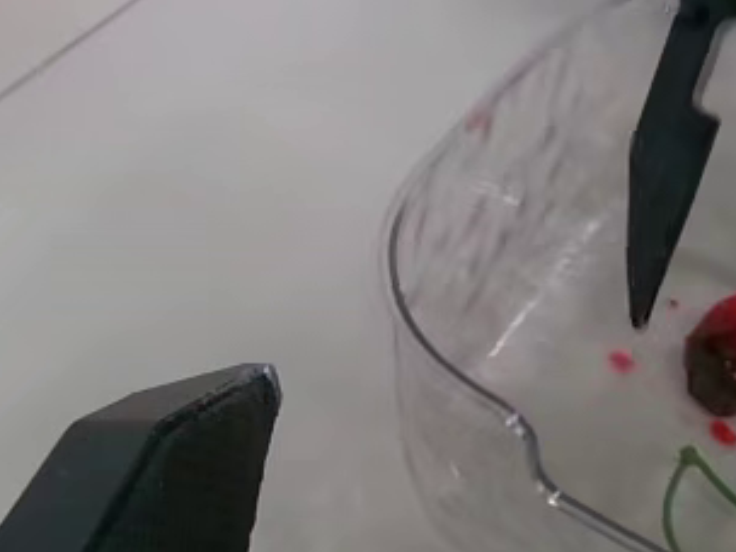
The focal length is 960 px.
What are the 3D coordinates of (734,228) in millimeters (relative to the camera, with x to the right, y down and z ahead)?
(108, -14, 272)

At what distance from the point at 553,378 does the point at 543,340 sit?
0.042 ft

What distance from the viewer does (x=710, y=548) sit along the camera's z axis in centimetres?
20.8

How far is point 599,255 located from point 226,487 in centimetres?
20.2

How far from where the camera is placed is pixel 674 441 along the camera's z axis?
22.7cm

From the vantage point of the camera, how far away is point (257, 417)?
0.095 meters

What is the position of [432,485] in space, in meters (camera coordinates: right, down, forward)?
(0.015, 0.049, 0.222)

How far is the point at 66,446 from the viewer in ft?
0.251

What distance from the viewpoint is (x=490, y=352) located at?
0.248m

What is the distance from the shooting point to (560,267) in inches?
10.54

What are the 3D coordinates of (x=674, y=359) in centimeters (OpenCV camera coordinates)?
(8.1, 2.2, 24.4)

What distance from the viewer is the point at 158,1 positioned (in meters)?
0.370

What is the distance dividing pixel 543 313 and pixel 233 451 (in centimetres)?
17.8

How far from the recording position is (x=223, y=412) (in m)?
0.086

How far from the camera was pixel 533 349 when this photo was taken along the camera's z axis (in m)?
0.248

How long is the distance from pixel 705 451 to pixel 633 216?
6.2cm
